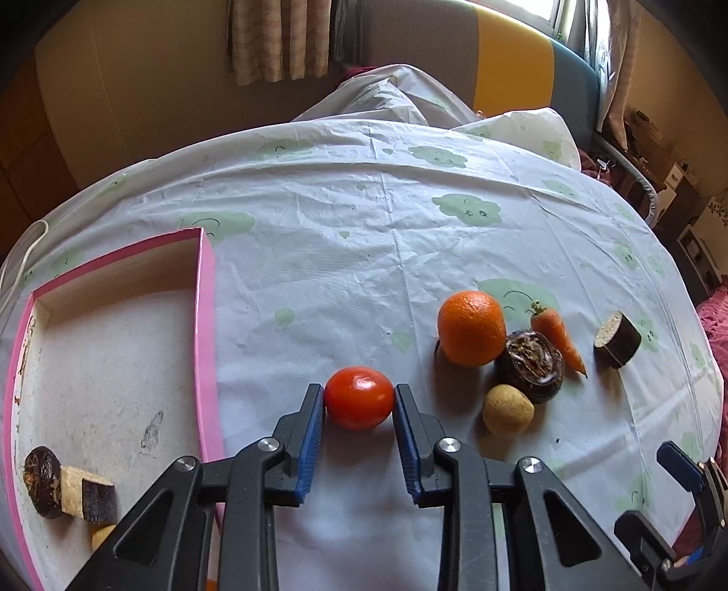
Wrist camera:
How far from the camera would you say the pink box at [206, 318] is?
The distance between the lens and the pink box at [206, 318] is 12.7 centimetres.

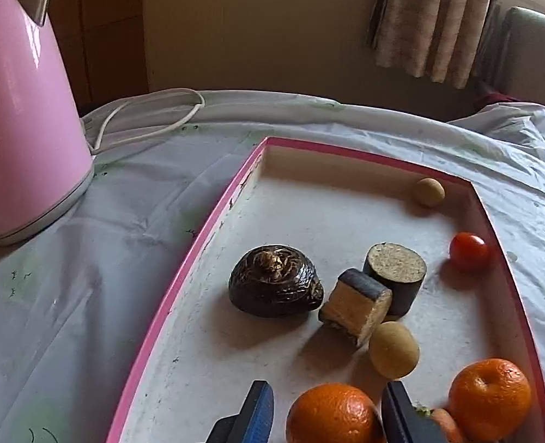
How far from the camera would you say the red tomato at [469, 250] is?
The distance between the lens and the red tomato at [469, 250] is 19.7 centimetres.

